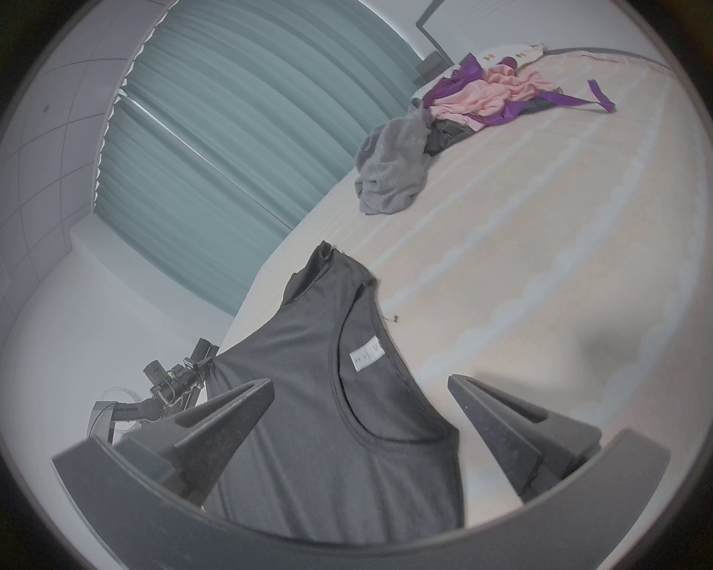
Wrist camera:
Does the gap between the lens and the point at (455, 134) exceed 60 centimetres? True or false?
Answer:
false
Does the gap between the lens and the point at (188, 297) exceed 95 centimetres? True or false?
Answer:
true
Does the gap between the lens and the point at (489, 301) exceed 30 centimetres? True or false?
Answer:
false
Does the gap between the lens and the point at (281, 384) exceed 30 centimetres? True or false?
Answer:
false
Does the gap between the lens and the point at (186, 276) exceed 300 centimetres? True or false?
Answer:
false
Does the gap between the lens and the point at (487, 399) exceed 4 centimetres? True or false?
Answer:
true
